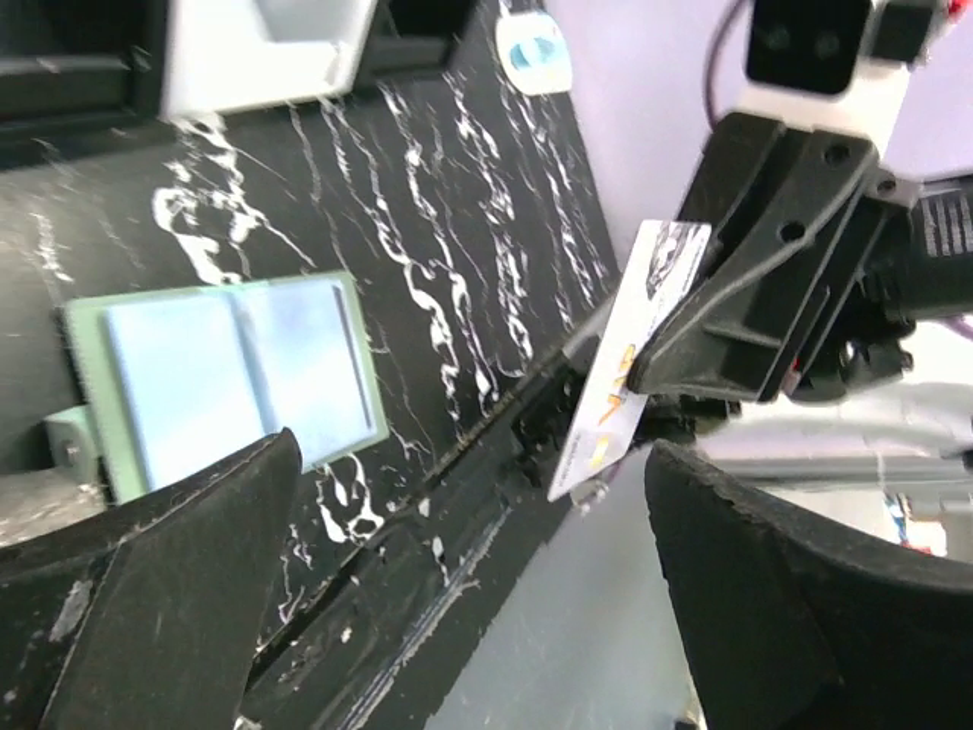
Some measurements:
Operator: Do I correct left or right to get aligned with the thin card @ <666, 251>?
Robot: right
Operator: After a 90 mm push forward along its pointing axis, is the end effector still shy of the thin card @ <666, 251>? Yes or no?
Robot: No
